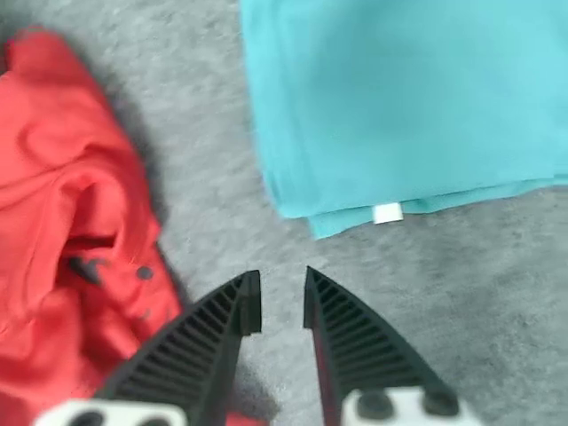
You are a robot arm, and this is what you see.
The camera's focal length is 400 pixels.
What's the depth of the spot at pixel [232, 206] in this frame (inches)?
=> ~9.6 in
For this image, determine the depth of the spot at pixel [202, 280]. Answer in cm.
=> ~25.1 cm
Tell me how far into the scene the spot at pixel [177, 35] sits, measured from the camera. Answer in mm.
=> ~237 mm
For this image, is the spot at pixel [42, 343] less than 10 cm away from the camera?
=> No
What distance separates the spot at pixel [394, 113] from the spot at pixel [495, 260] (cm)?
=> ~10.3 cm
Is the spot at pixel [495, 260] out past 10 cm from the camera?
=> Yes
